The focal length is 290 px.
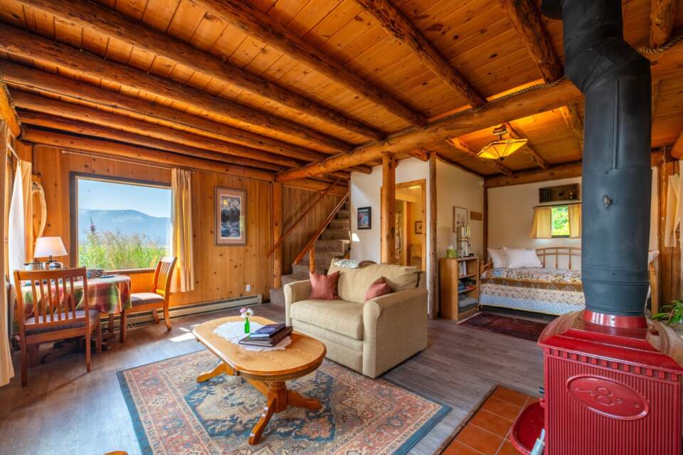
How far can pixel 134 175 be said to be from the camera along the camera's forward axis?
426cm

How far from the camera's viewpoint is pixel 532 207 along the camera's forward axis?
589 cm

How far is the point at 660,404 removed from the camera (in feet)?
3.28

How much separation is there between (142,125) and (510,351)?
496 cm

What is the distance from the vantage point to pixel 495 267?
5.42 m

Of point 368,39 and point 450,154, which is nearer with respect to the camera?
point 368,39

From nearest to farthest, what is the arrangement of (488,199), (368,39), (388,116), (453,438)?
(453,438) → (368,39) → (388,116) → (488,199)

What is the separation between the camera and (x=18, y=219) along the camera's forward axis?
297cm

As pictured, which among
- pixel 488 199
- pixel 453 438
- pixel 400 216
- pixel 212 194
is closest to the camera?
pixel 453 438

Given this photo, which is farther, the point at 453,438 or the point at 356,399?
the point at 356,399

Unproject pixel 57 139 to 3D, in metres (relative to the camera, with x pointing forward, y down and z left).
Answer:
(3.53, -1.08, 3.47)

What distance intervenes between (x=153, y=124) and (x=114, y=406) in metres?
3.04

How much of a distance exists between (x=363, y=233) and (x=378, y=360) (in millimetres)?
3188

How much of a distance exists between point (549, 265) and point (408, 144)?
4.16 m

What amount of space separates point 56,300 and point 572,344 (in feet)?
12.1

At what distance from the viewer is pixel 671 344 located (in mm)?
1093

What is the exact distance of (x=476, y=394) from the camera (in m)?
2.26

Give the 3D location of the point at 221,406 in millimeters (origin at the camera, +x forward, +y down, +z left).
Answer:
(2104, 1303, 875)

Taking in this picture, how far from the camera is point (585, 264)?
1.31m

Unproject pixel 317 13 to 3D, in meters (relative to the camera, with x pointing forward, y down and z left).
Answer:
(1.87, -1.38, 0.15)

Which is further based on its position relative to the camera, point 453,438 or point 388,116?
point 388,116

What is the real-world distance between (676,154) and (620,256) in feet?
16.5

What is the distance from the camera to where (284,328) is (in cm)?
226
